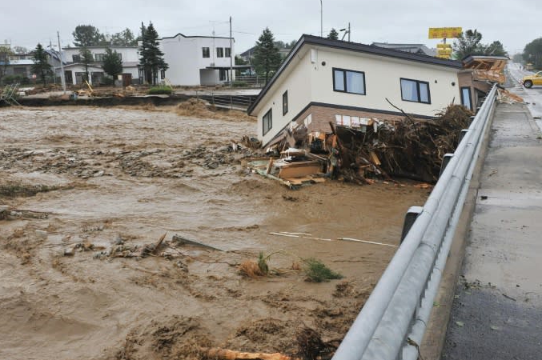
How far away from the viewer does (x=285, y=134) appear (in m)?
19.4

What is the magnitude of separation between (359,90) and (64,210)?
36.9ft

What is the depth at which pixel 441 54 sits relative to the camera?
147 ft

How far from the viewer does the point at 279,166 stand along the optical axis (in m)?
15.7

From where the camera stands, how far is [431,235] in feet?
9.96

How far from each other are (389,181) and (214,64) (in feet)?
193

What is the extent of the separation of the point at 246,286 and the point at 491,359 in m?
4.33

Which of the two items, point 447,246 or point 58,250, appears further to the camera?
point 58,250

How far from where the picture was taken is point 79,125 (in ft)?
116

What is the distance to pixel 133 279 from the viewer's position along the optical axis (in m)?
7.24

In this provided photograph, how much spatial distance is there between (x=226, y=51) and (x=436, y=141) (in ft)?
199

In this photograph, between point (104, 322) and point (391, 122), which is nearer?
point (104, 322)

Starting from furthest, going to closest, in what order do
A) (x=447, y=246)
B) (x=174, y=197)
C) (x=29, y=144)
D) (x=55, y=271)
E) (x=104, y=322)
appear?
(x=29, y=144)
(x=174, y=197)
(x=55, y=271)
(x=104, y=322)
(x=447, y=246)

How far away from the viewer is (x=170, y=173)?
58.2 ft

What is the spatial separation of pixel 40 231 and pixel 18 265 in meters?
1.99

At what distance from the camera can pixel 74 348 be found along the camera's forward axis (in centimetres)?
533

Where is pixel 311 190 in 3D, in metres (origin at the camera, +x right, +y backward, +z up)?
(1.17, -14.28, -0.29)

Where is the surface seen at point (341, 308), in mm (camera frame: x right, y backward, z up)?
(786, -5466, -1433)

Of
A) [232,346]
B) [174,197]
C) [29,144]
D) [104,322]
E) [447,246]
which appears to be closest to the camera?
[447,246]

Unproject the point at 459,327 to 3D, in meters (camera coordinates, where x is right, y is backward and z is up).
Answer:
(1.22, -3.15, -0.95)

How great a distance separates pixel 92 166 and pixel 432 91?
45.6 feet

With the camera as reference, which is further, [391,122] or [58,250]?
[391,122]

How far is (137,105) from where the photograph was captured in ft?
154
